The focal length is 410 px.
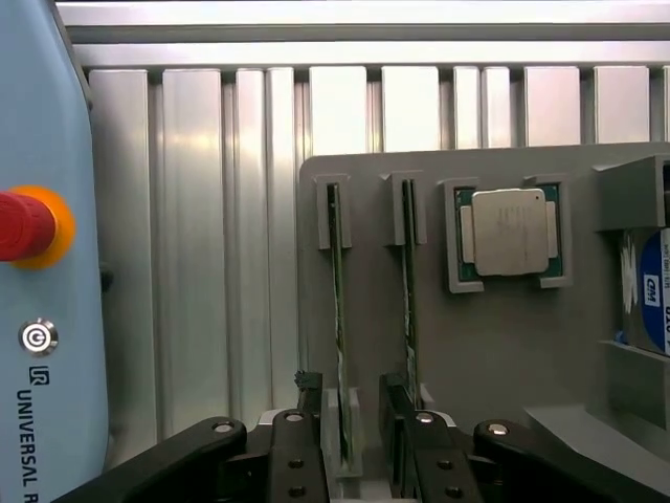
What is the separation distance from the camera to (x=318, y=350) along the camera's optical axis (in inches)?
8.69

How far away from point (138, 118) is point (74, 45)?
0.05 m

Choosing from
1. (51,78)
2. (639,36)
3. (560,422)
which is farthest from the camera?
(639,36)

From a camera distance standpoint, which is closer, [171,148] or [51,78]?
[51,78]

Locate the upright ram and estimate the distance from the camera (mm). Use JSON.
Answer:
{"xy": [337, 314], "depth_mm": 209}

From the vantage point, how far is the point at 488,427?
0.10 m

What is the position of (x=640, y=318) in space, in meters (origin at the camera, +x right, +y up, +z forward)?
(0.153, -0.031, 0.204)

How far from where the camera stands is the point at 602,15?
0.23 meters

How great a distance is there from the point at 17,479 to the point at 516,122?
0.31 m

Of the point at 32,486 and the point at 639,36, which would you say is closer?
the point at 32,486

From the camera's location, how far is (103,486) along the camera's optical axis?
3.00 inches

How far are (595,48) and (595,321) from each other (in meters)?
0.15

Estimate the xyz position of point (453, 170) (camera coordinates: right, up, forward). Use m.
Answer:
(0.064, 0.046, 0.219)

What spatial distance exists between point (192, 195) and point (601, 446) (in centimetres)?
23.3

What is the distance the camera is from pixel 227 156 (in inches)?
9.02

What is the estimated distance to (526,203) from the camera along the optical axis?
8.12 inches

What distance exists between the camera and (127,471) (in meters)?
0.08

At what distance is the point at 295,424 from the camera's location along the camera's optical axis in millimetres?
104
